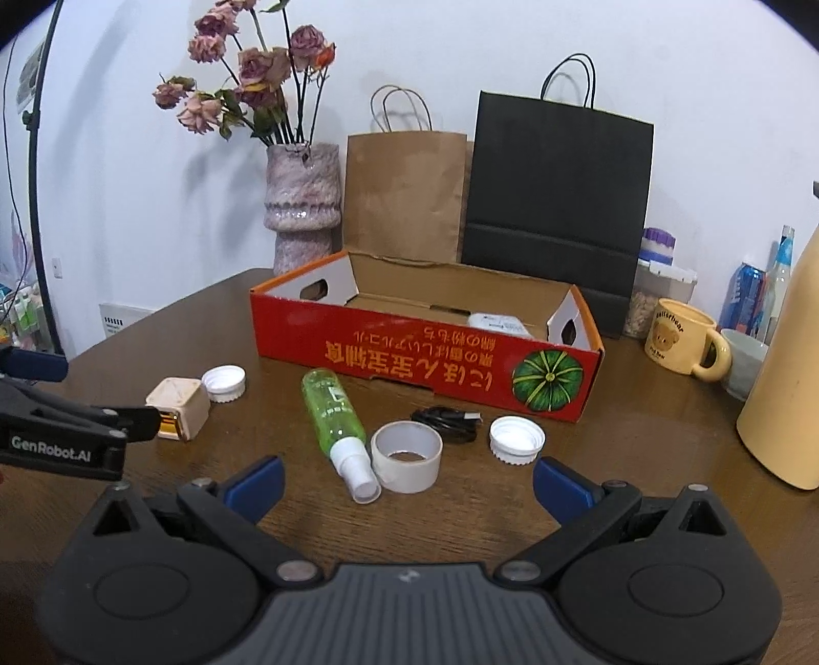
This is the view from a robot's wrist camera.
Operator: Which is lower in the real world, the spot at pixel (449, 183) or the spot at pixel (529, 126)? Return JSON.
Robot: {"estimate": "spot at pixel (449, 183)"}
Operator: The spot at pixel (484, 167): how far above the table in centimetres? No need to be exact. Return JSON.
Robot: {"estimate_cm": 21}
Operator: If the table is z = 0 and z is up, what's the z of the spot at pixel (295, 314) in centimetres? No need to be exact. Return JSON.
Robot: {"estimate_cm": 6}
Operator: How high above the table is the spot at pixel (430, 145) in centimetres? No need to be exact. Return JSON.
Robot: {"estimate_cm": 24}
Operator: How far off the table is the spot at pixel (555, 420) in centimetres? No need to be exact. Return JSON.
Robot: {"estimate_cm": 0}
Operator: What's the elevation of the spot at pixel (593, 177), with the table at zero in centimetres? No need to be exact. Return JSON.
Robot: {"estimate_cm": 23}
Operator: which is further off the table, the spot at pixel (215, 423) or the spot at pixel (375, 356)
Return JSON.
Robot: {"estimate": "spot at pixel (375, 356)"}
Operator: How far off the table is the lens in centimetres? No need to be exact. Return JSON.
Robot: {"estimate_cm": 18}
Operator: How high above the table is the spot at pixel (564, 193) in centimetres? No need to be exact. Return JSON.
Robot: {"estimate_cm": 19}
